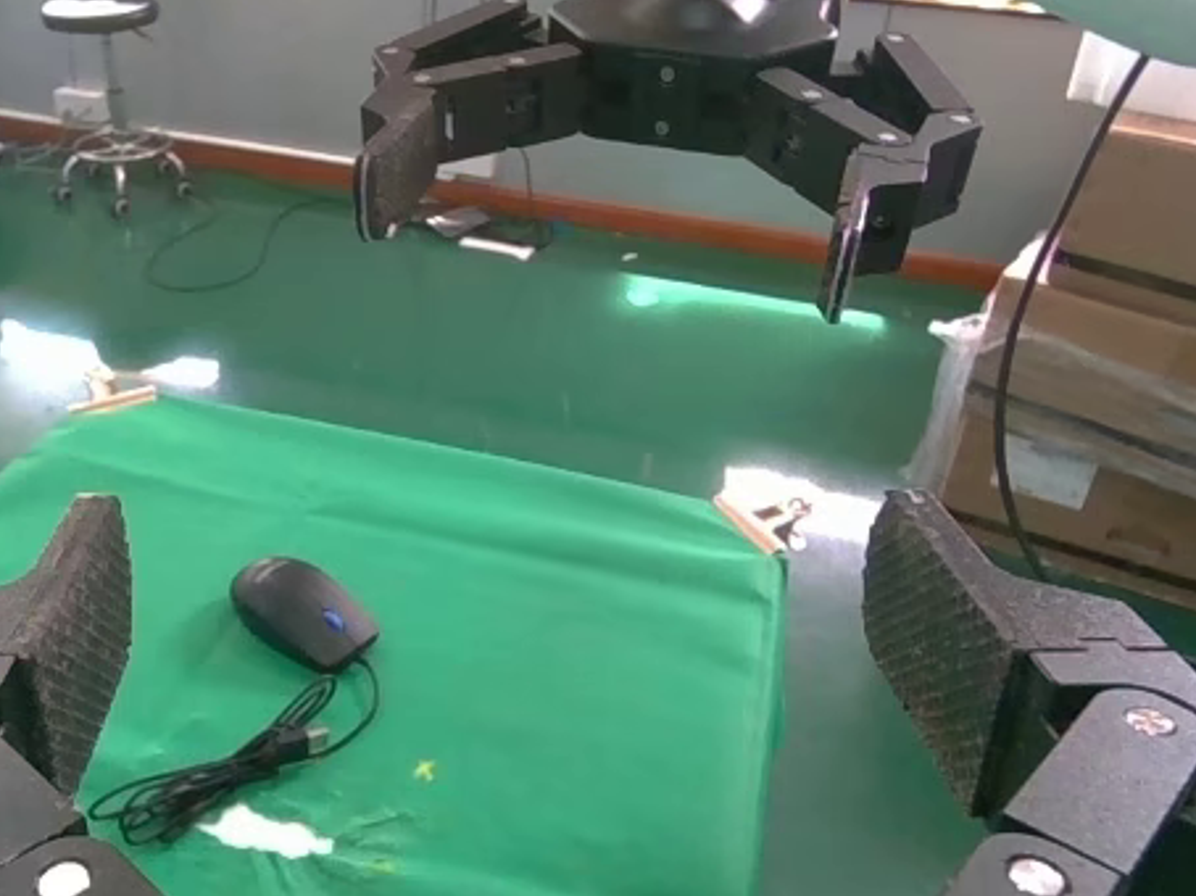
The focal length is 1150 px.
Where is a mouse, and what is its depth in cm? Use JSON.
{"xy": [299, 610], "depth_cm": 71.0}
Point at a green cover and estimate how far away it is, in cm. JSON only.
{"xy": [538, 807], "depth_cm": 62.6}
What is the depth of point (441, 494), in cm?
86.5
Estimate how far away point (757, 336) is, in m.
2.810
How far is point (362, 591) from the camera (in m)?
0.773
